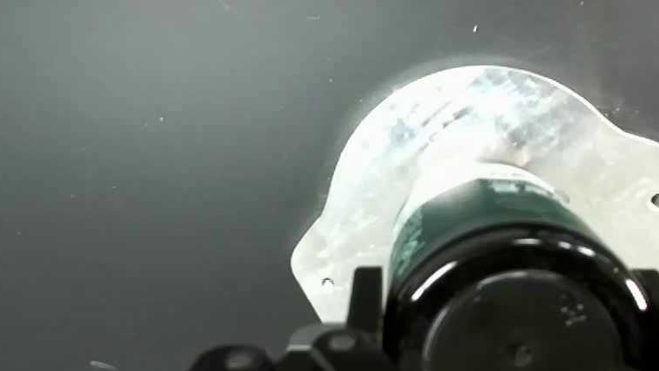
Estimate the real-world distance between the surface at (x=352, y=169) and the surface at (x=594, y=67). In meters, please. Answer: Around 0.122m
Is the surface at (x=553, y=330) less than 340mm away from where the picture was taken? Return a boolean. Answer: True
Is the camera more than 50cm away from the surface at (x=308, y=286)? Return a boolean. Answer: False
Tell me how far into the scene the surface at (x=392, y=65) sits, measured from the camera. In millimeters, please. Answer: Around 306mm
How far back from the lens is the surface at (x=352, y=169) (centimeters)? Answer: Around 30.4cm
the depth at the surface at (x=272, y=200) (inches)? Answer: Around 13.2in
